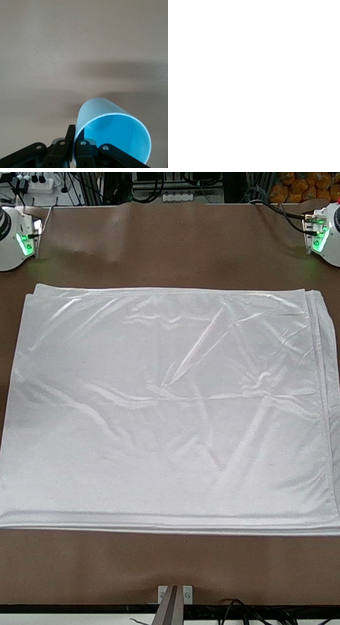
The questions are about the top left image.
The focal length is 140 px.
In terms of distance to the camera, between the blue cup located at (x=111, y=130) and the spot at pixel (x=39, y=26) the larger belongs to the spot at pixel (x=39, y=26).
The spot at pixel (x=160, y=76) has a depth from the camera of 0.250 metres.
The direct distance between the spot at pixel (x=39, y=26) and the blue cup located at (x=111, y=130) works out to 0.226 metres.
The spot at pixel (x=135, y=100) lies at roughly 0.258 metres from the camera.
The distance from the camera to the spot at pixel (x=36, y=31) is 0.256 metres.
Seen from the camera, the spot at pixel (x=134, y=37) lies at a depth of 0.245 metres.
